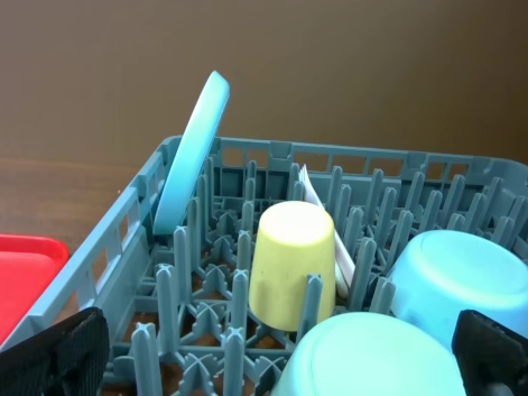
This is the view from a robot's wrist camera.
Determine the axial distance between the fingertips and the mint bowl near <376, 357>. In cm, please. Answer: 6.9cm
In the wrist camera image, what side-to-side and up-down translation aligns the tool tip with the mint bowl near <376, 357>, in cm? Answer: right: 5.1cm, down: 9.0cm
